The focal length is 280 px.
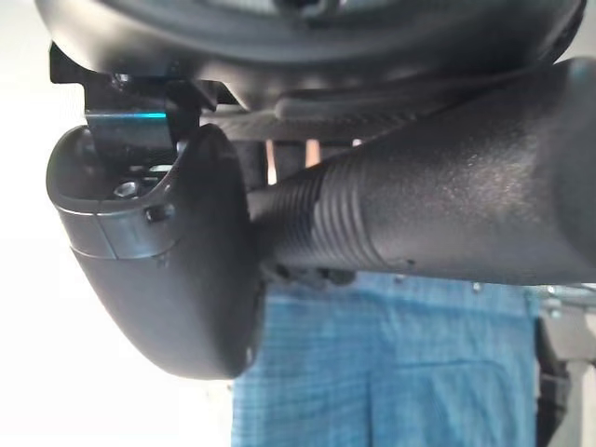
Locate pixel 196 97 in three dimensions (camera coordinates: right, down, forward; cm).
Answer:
(-2.2, -3.0, 6.2)

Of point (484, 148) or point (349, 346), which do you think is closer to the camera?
point (484, 148)

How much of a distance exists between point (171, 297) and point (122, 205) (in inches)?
0.99

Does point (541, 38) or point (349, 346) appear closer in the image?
point (541, 38)

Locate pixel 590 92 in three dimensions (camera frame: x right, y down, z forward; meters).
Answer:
(0.044, -0.021, 0.041)

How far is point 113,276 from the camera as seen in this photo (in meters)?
0.06

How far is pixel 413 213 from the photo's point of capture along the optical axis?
5.6 centimetres

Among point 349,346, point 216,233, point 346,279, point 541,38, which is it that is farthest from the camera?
point 349,346

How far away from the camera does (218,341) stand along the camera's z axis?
8.1cm

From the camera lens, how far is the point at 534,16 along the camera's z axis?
4.2 centimetres

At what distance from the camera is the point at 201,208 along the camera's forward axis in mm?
61

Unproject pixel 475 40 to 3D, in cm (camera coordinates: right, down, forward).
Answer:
(2.8, -3.1, 4.5)

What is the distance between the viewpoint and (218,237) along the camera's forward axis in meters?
0.07

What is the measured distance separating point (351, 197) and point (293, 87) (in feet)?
0.09

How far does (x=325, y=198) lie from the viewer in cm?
6.9

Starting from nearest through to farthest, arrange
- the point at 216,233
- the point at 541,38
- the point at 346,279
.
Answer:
the point at 541,38 < the point at 216,233 < the point at 346,279

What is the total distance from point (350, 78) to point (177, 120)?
3.6 centimetres

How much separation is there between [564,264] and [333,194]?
0.04m

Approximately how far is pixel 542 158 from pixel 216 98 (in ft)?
0.21

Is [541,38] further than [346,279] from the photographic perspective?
No

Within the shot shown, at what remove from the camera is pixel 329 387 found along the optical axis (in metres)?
0.16

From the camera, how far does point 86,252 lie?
5.8cm

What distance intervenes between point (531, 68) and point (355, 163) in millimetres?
36
